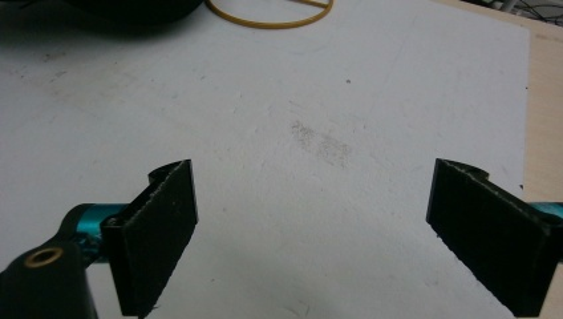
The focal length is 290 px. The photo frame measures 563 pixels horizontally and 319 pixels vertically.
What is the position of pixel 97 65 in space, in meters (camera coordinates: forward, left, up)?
(0.266, 0.170, 0.087)

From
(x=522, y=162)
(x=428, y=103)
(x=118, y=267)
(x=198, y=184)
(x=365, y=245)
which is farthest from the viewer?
(x=428, y=103)

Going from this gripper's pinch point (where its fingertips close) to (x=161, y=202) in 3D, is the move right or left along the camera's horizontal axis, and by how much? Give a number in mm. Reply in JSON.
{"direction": "left", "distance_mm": 40}

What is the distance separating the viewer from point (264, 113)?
0.237 metres

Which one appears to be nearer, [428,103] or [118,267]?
[118,267]

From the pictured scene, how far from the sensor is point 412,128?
235 mm

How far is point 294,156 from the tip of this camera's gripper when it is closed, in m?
0.101

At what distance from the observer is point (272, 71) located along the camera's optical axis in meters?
0.271

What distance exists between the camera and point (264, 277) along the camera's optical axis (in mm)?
162

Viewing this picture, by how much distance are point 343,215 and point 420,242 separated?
4.9 cm

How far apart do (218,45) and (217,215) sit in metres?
0.187

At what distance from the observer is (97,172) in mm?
198

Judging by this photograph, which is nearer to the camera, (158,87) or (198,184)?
(198,184)

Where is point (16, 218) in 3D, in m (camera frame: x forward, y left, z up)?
(0.176, 0.162, -0.036)

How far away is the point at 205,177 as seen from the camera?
19.9cm

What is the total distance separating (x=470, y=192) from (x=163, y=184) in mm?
85

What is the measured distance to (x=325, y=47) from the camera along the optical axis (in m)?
0.297

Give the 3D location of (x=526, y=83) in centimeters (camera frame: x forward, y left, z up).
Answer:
(27.8, -23.8, 7.4)

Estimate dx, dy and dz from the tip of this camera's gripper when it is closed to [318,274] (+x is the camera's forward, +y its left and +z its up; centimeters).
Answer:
(5.2, -1.2, -5.9)

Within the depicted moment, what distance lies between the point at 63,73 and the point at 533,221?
1.083ft

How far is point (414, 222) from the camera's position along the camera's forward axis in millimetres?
186

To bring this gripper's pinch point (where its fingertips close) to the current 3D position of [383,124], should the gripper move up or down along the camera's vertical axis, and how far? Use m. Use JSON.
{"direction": "up", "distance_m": 0.035}

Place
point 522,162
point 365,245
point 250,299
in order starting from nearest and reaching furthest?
point 250,299 → point 365,245 → point 522,162

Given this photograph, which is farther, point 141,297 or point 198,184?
point 198,184

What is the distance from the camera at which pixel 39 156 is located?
8.01 inches

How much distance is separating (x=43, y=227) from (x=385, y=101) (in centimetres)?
26.5

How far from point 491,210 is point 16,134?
11.43 inches
